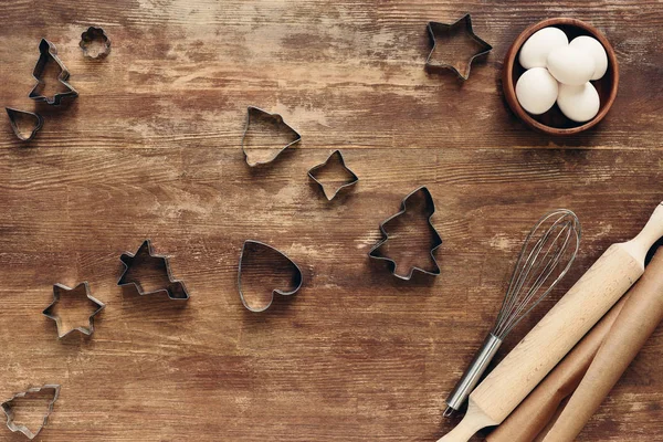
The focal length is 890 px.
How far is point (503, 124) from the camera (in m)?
0.934
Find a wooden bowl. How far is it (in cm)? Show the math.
Position in the image: (555, 114)
Endpoints: (517, 115), (607, 40)
Apparent size = √((607 − 517)² + (115 − 40)²) = 117 px
Actual size ≈ 11.9 cm
Distance from the camera = focal length × actual size / apparent size = 890 × 11.9 / 117 = 90.5 cm
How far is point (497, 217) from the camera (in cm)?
93.7
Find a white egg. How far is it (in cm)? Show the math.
Position in the image: (542, 46)
Endpoints: (521, 63), (561, 30)
Apparent size = √((561 − 521)² + (63 − 30)²) = 52 px
Actual size ≈ 5.3 cm
Distance from the camera = focal length × actual size / apparent size = 890 × 5.3 / 52 = 90.7 cm
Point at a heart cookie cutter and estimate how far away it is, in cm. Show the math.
Position in the image: (275, 291)
Endpoints: (246, 240), (282, 295)
Apparent size = √((282 − 246)² + (295 − 240)²) = 66 px
Actual size ≈ 6.9 cm
Distance from the camera = focal length × actual size / apparent size = 890 × 6.9 / 66 = 93.0 cm
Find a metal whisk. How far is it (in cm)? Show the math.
Position in the image: (526, 288)
Endpoints: (446, 414), (572, 213)
Apparent size = √((572 − 446)² + (414 − 213)²) = 237 px
Actual size ≈ 25.1 cm
Distance from the camera = focal length × actual size / apparent size = 890 × 25.1 / 237 = 94.3 cm
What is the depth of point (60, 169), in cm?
93.0
